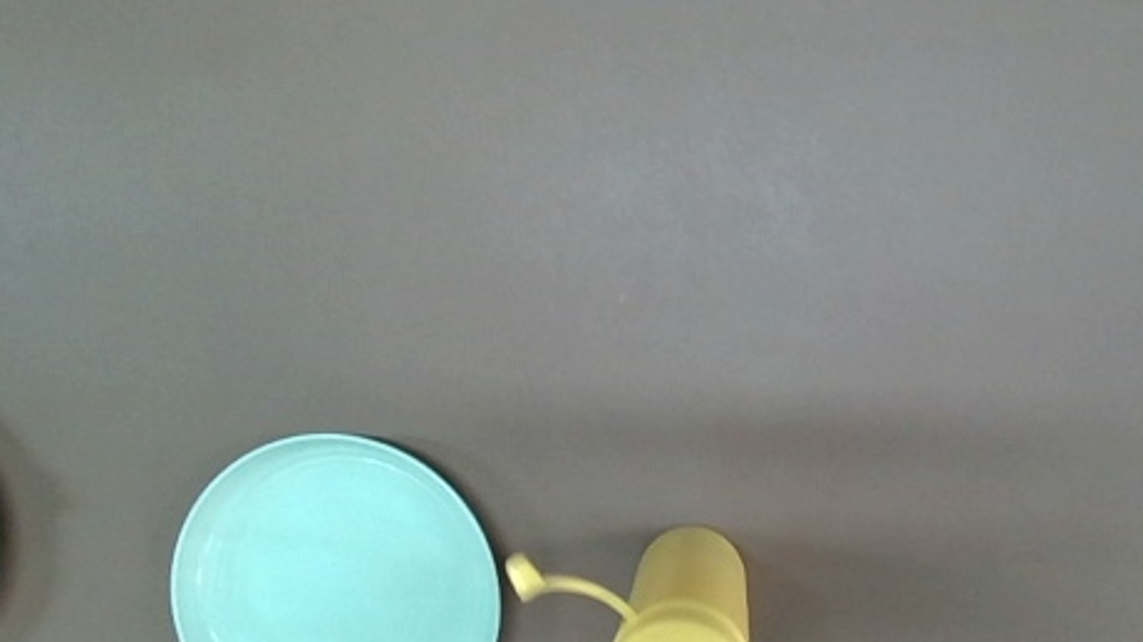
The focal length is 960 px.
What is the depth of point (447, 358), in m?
0.571
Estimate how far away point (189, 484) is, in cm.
58.6
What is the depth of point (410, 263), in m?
0.567
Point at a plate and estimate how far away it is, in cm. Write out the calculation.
Position in the image: (333, 573)
Edges: (173, 557), (498, 626)
Span in pixels = √((498 − 173)² + (626 − 557)²) = 332 px
Actual span ≈ 19.8 cm
Distance = focal length × actual span ÷ span in pixels = 960 × 19.8 ÷ 332 = 57.3 cm
